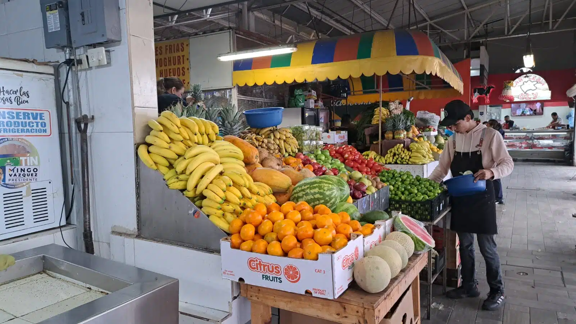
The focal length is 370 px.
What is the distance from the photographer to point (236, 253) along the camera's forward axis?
2039 mm

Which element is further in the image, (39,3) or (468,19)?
(468,19)

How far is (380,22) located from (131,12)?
38.0ft

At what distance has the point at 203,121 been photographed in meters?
2.83

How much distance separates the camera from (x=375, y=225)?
2.37 meters

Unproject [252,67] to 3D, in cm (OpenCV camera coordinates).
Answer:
(-71, -188, 740)

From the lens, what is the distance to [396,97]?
11734mm

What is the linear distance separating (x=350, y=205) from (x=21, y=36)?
307cm

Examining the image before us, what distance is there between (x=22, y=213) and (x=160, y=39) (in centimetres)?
692

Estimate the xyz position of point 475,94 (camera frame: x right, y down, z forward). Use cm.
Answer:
(886, -320, 1766)

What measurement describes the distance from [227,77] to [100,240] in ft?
18.1

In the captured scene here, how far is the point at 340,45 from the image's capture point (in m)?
6.62

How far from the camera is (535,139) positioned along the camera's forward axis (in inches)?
645

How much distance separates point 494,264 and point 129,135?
3.52 m

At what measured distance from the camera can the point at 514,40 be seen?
732 inches

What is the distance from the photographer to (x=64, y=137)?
9.88 ft

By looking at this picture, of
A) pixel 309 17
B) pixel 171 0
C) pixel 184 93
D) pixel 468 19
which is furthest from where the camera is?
pixel 468 19

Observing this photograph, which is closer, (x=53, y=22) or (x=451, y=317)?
(x=53, y=22)

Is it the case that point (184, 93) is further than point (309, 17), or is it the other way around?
point (309, 17)

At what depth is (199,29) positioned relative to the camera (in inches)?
524

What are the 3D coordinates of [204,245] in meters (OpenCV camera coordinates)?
(-0.52, 0.52, 2.34)

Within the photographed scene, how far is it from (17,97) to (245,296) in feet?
6.95

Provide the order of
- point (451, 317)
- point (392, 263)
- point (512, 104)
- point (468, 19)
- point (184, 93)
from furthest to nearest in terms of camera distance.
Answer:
point (512, 104)
point (468, 19)
point (184, 93)
point (451, 317)
point (392, 263)
